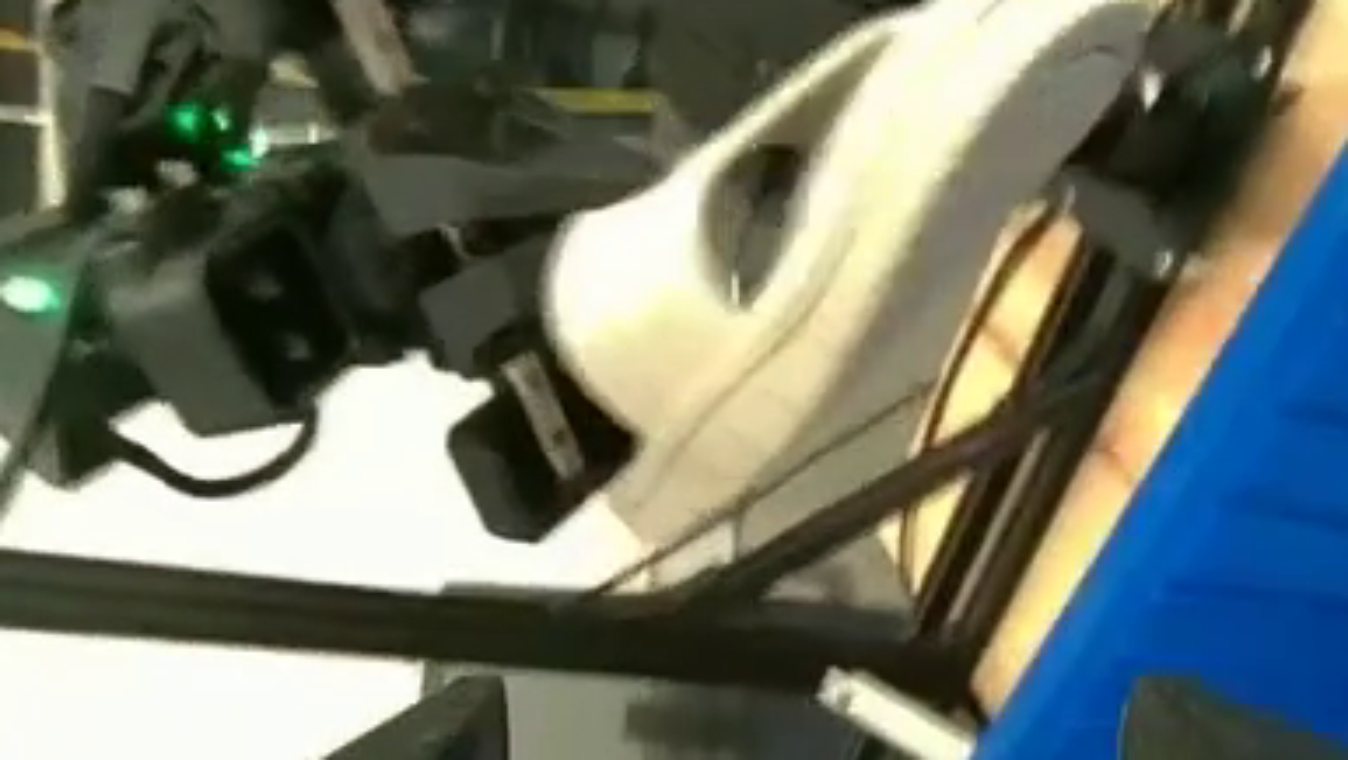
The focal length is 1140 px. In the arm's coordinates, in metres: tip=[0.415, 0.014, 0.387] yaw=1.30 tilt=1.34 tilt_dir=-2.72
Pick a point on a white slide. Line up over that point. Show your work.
White slide: pixel (933, 117)
Where the gripper would land: right of the image
Offset right in the image ≈ -0.042 m
Offset up in the image ≈ 0.144 m
Image right, in the arm's axes = (cos(yaw), sin(yaw)) = (cos(1.30), sin(1.30)) = (0.267, 0.964)
Image up, in the arm's axes = (-sin(yaw), cos(yaw)) = (-0.964, 0.267)
Move = offset right * image right + offset up * image up = -0.042 * (0.267, 0.964) + 0.144 * (-0.964, 0.267) = (-0.150, -0.002) m
Target = tip + move = (0.415, 0.014) + (-0.150, -0.002) = (0.265, 0.012) m
Length of the move = sqrt((-0.150)^2 + (-0.002)^2) = 0.150 m
Already lined up (within 0.02 m)? 0.150 >= 0.02, so no
